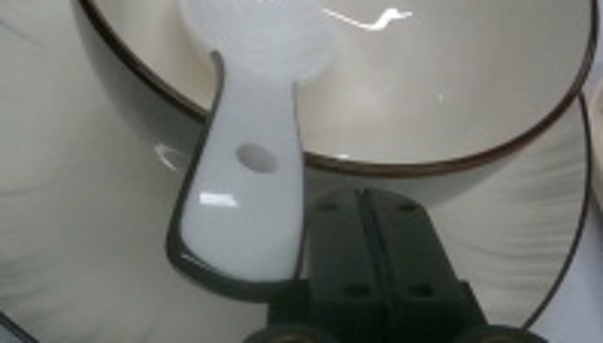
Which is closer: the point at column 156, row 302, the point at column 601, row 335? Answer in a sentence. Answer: The point at column 156, row 302 is in front.
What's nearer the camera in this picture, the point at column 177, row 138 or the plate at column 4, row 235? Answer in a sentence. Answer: I'd say the point at column 177, row 138.
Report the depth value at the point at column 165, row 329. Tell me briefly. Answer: Depth: 15.5 centimetres.
